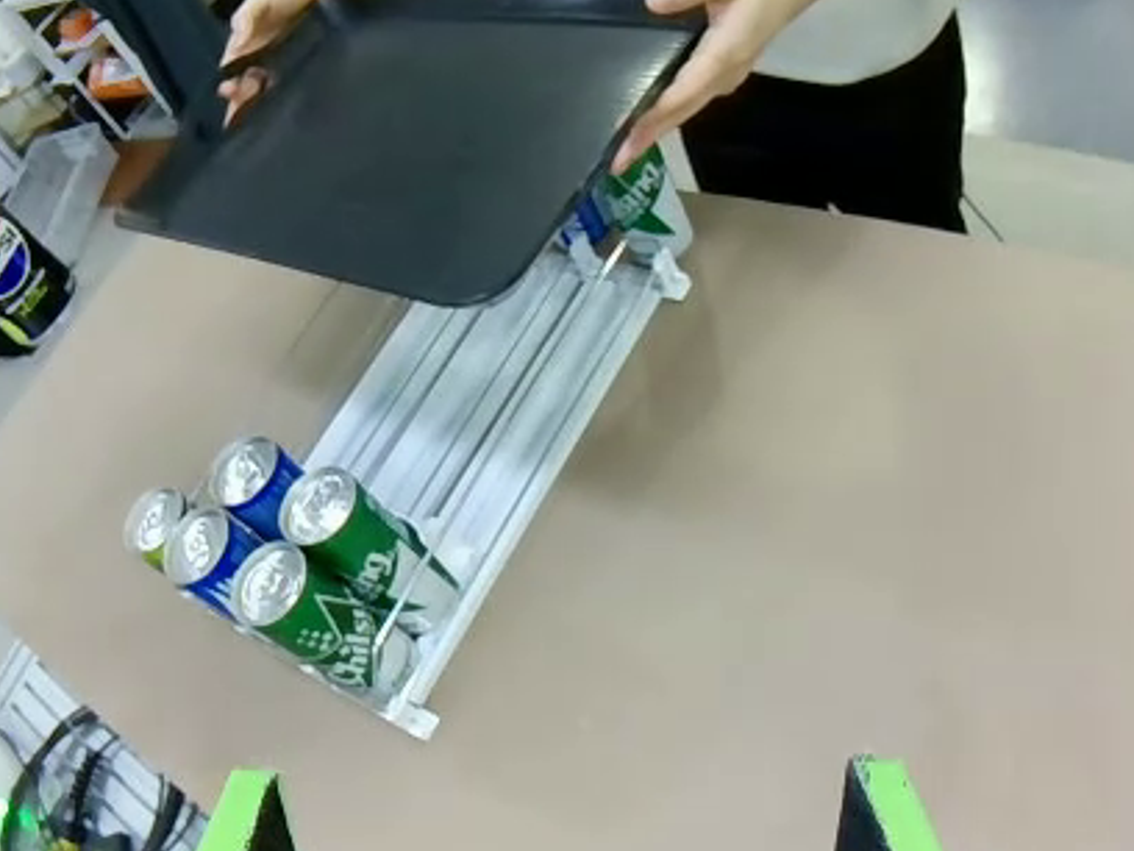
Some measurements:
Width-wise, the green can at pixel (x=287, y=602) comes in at 5.0 cm.
